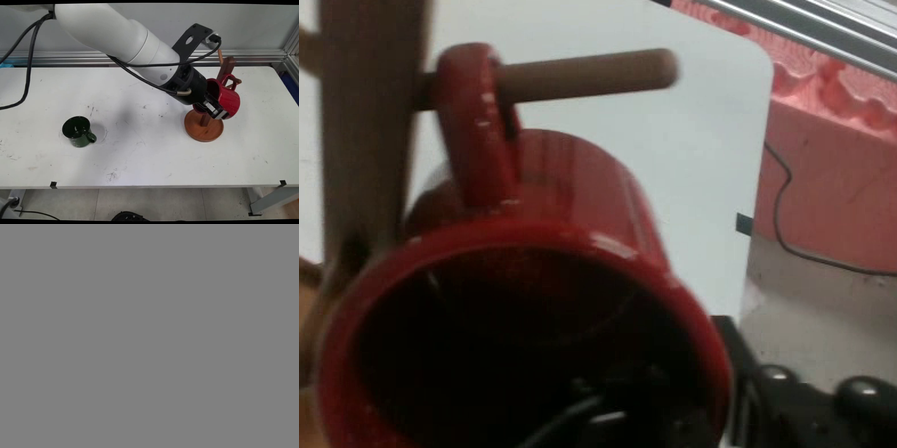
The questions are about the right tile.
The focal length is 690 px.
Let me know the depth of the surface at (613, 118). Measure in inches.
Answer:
about 21.6 inches
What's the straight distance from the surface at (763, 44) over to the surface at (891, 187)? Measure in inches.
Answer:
about 11.8 inches
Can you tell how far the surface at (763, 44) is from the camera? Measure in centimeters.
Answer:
about 95.8 centimeters
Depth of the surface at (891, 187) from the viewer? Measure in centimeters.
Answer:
about 104.9 centimeters
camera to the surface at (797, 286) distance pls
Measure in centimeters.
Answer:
about 117.7 centimeters
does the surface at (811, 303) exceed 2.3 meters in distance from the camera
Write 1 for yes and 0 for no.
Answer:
0
